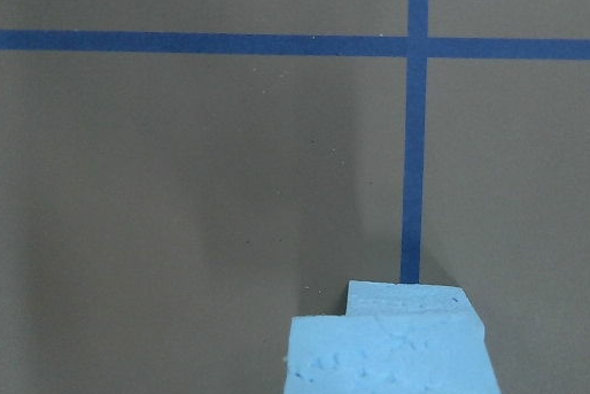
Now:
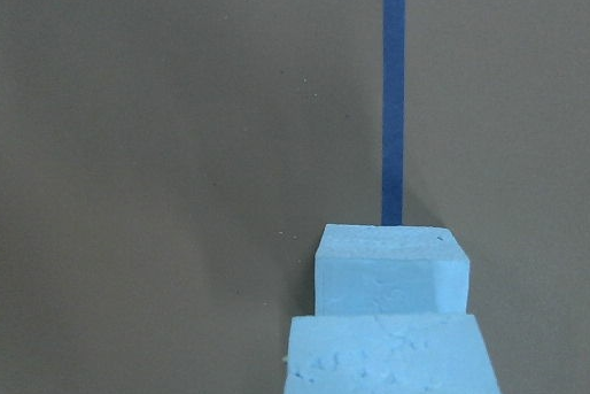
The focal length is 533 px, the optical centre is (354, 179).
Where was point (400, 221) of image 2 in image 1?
[417, 279]
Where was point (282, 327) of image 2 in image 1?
hidden
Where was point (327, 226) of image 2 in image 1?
[350, 283]
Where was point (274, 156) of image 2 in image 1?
[303, 218]
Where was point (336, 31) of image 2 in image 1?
[363, 106]
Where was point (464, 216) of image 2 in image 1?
[476, 276]
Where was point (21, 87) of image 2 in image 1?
[72, 149]
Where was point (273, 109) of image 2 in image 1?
[304, 175]
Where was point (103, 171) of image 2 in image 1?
[144, 227]
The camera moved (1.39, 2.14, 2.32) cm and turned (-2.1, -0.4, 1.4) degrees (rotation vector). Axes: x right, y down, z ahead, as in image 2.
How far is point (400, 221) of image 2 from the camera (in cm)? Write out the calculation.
Same point in image 1: (417, 279)
Lens distortion: small
Corrected for the turn = (417, 279) rotated by (2.1, 0.4, -1.4) degrees = (423, 257)
Shift in y = 257 - 221 = 36 px
Pixels from centre = 257 - 179 = 78 px
Depth = (focal length * move down - pixels from centre * move ahead) / shift = (533 * 2.14 - 78 * 2.32) / 36 = (1140.62 - 180.96) / 36 = 959.66 / 36 = 26.7 cm
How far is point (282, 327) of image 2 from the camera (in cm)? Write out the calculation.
Same point in image 1: hidden, so can't triangulate
Estimated depth ≈ 26.6 cm
